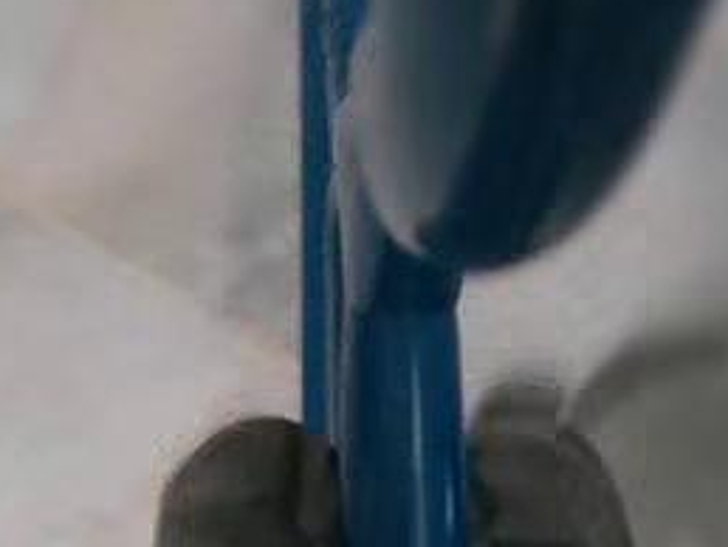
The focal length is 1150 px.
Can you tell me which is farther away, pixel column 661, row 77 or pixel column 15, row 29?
Pixel column 15, row 29.
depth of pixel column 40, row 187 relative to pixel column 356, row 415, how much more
56.3 cm.
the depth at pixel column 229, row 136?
64.1 cm.
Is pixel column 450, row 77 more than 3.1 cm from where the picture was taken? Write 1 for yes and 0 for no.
1
